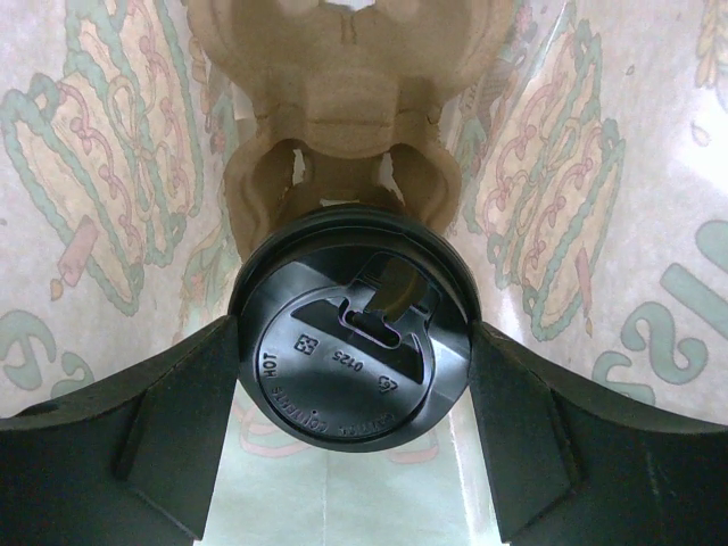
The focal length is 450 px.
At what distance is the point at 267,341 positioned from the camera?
139mm

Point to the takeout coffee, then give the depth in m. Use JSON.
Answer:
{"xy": [354, 356], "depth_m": 0.143}

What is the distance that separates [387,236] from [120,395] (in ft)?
0.282

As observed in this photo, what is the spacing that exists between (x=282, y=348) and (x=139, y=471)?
6.5 cm

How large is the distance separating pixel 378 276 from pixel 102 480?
8.9 cm

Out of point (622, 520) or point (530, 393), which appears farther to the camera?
point (530, 393)

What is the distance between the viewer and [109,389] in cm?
8.5

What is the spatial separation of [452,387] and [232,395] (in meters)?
0.068

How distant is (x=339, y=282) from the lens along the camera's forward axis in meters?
0.138

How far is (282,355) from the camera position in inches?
5.52

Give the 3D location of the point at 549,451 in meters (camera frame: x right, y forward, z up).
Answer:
(0.034, 0.081, -0.033)

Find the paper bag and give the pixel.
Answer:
(104, 171)

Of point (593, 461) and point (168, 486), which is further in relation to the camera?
point (168, 486)

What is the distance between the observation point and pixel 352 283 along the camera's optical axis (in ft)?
0.452

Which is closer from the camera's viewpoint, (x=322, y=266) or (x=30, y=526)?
(x=30, y=526)

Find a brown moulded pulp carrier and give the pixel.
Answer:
(342,102)

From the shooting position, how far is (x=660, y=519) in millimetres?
57

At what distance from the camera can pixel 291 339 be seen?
0.140 metres

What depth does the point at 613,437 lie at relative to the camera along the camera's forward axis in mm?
61

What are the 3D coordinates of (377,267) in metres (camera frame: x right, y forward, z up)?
(0.005, 0.137, 0.001)
